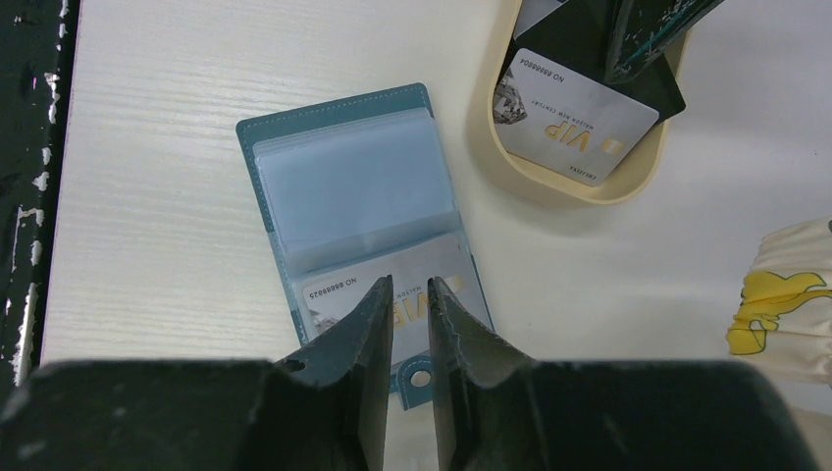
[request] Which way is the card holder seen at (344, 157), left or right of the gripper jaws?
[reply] left
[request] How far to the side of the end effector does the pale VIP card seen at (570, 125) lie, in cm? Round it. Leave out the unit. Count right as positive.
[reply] 9
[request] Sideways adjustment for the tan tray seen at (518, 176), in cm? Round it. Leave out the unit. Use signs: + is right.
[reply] 5
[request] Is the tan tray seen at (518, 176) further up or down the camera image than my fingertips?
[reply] up
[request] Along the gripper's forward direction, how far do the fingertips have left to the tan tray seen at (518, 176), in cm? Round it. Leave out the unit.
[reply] 8
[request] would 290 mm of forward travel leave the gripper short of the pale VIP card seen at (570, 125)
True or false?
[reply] false
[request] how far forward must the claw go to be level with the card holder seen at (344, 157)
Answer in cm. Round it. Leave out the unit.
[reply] 9
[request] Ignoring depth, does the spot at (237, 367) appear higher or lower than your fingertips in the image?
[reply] lower
